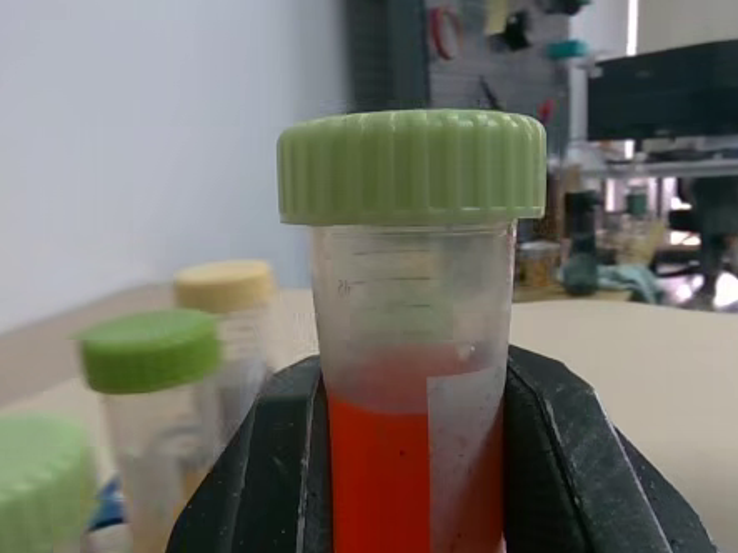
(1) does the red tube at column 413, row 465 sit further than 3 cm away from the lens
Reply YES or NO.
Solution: YES
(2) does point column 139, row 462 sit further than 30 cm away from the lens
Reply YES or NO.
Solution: NO
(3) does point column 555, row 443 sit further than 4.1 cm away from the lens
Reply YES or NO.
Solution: YES
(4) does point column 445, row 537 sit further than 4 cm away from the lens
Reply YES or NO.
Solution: YES
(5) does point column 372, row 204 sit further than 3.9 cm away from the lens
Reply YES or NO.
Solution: YES
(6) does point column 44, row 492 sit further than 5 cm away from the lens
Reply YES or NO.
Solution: YES
